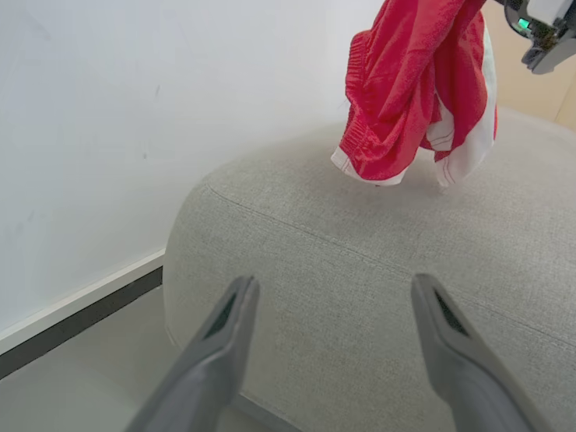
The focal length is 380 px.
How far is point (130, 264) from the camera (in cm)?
65.6
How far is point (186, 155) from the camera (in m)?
0.671
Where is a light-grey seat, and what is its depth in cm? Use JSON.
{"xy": [533, 240], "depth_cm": 35.2}
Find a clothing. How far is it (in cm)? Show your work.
Location: (419, 75)
Edge pixels: (347, 72), (493, 72)
Span in the image = 493 − 347 = 146 px
Physical span ≈ 12.2 cm
Distance from the camera = focal length × physical span / span in the image = 380 × 12.2 / 146 = 31.8 cm
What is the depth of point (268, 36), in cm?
73.0
